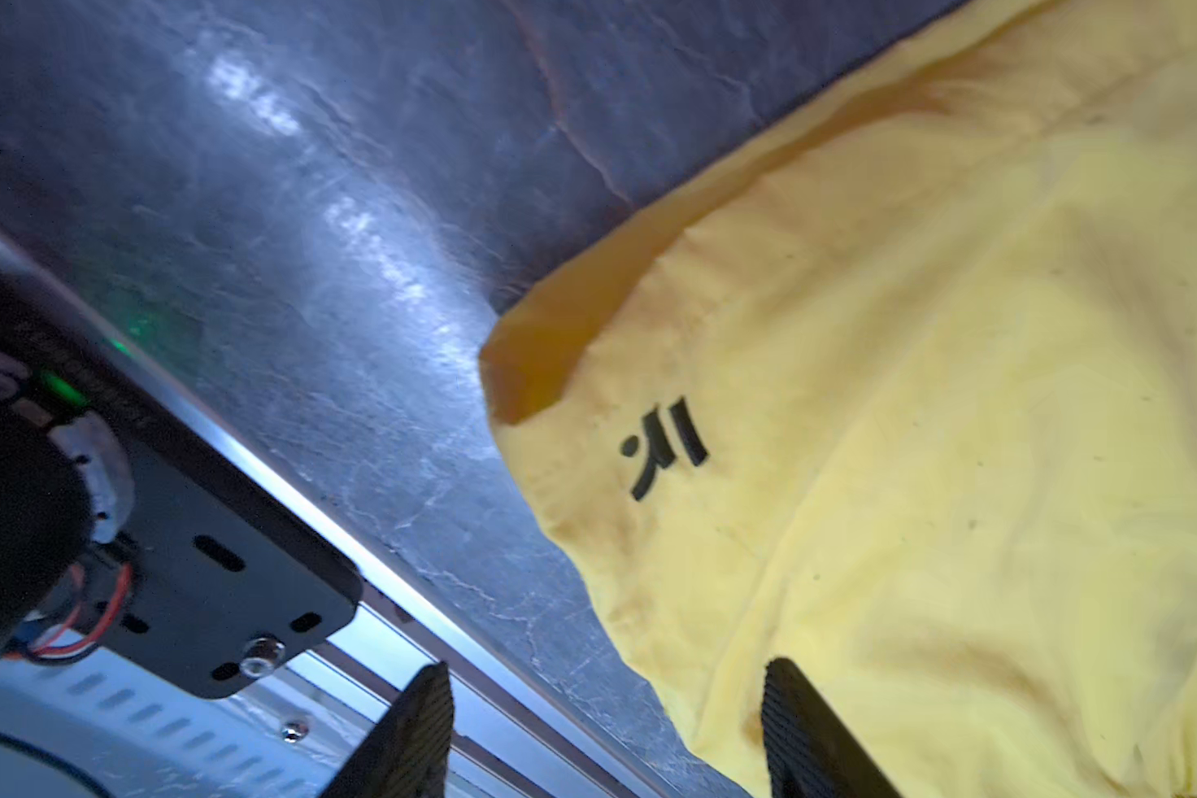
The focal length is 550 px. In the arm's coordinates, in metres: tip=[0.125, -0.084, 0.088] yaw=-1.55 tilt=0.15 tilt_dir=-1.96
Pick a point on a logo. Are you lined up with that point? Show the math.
Logo: pixel (663, 449)
Where the gripper would land: (562, 414)
Error right in the image ≈ 0.029 m
Error up in the image ≈ -0.009 m
Image right, in the arm's axes = (cos(yaw), sin(yaw)) = (cos(-1.55), sin(-1.55)) = (0.021, -1.000)
Image up, in the arm's axes = (-sin(yaw), cos(yaw)) = (1.000, 0.021)
Move = error right × image right + error up × image up = 0.029 × (0.021, -1.000) + (-0.009) × (1.000, 0.021) = (-0.008, -0.029) m
Target = tip + move = (0.125, -0.084) + (-0.008, -0.029) = (0.117, -0.113) m
Length of the move = √((-0.008)² + (-0.029)²) = 0.030 m
Lined up (within 0.02 m)? 0.030 ≥ 0.02, so no
